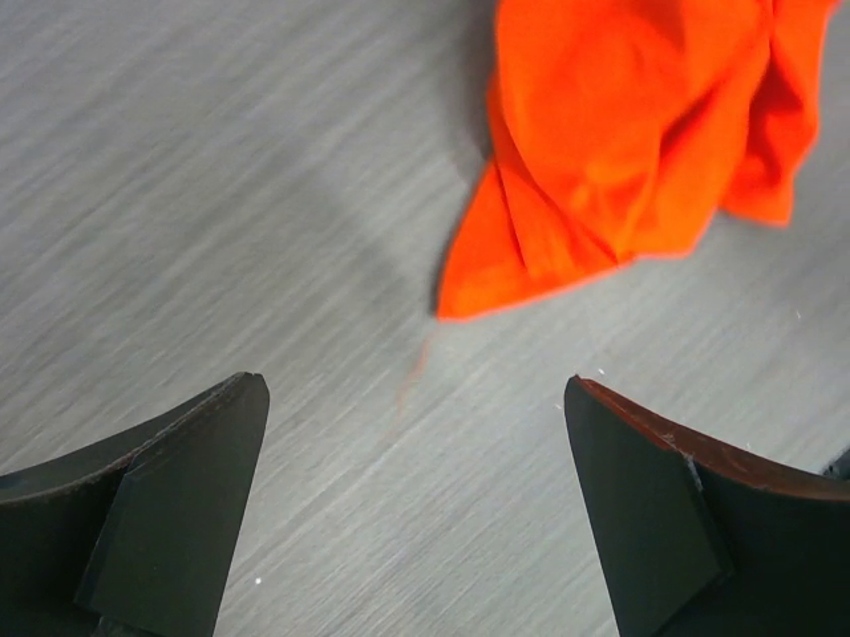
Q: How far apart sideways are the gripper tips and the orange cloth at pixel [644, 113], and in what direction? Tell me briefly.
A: About 113 millimeters right.
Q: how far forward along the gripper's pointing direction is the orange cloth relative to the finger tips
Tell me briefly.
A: 161 millimeters or so.
